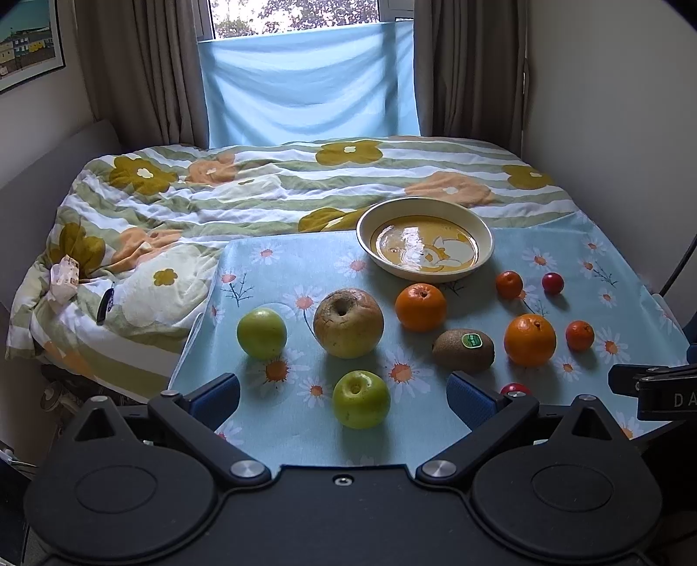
(1) From the camera, how far is the spot at 242,271? Answer in inches. Number only.
Solution: 18.3
(2) Which of these two is further from the camera: the spot at 434,166, the spot at 530,426?
Solution: spot at 434,166
(3) Find the real distance, not the image one, between the spot at 378,170 and the spot at 242,271. Answer in inches. Number only.
Solution: 31.1
(4) I want the depth gap: how far behind the spot at 378,170 is the spot at 505,133? Answer in inches. Number only.
Solution: 11.4
(5) which of the spot at 466,331 and the spot at 239,88 does the camera see from farther away
Solution: spot at 239,88
